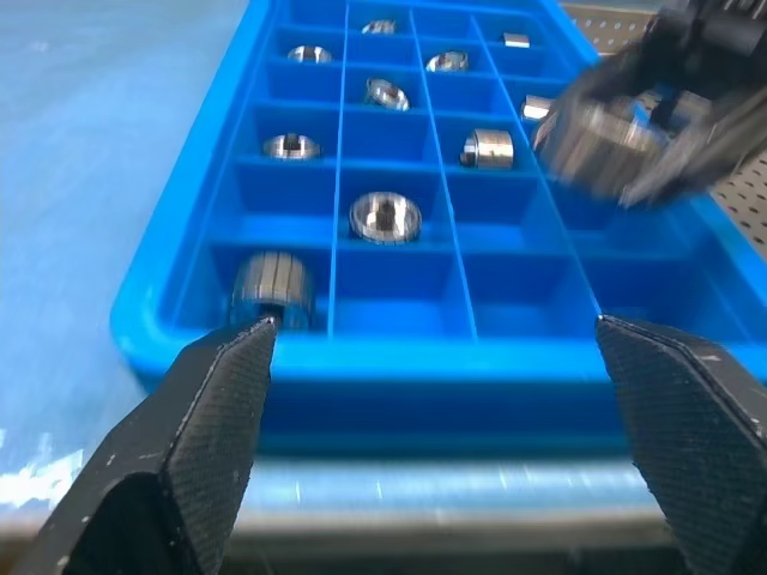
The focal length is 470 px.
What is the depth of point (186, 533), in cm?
6.2
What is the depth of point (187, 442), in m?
0.06
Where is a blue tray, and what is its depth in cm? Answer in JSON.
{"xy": [446, 362], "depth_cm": 13.4}
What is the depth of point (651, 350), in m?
0.08
